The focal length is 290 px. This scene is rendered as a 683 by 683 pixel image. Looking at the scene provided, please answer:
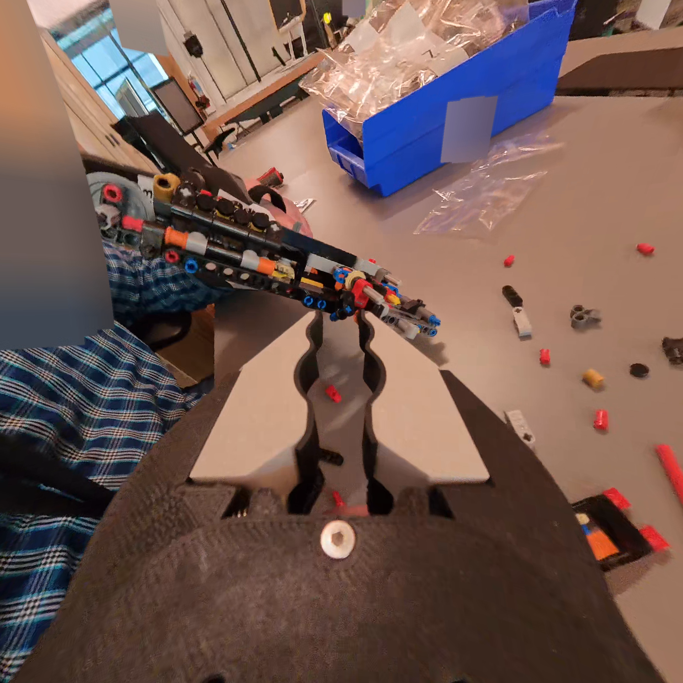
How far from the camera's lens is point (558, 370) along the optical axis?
184mm

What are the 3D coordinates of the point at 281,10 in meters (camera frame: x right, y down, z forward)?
(-0.347, -1.929, 1.670)

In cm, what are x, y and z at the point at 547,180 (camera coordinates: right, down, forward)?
(21.9, -17.2, 30.5)

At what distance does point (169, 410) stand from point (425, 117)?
0.451 m

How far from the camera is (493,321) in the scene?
0.739 feet

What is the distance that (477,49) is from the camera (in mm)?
353

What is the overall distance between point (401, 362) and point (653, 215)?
11.10 inches

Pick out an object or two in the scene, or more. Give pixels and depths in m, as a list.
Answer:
- small black sub-assembly [620,532]: 0.124 m
- empty bag [487,192]: 0.325 m
- model [236,255]: 0.139 m

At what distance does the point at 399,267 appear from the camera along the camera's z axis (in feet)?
1.027

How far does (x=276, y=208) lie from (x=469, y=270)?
0.596 feet

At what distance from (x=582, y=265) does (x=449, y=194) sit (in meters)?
0.192

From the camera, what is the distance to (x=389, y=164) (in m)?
0.391

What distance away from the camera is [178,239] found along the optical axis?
12.5 centimetres

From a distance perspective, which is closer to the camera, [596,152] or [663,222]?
[663,222]

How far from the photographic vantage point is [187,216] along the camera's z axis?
4.93 inches

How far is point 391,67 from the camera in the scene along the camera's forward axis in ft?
1.298

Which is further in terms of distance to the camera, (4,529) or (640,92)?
(640,92)

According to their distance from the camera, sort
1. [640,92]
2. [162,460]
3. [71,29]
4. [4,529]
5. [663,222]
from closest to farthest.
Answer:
[162,460]
[4,529]
[663,222]
[640,92]
[71,29]
